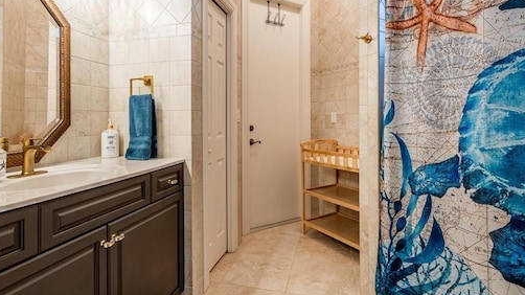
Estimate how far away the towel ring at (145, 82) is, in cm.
181.4
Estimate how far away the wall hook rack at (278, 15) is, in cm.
298.6
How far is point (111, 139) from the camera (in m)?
1.80
